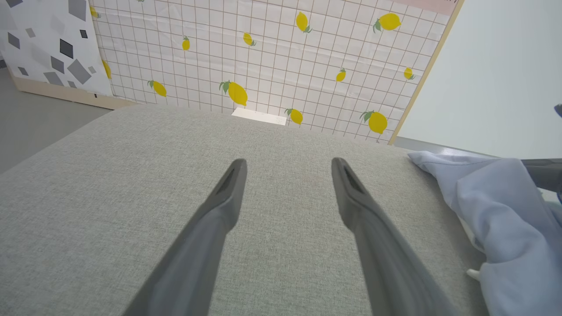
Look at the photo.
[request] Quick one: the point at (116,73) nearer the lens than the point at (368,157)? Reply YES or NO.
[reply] NO.
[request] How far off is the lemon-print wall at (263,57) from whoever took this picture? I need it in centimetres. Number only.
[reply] 79.6
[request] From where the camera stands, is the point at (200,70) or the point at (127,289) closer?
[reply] point at (127,289)
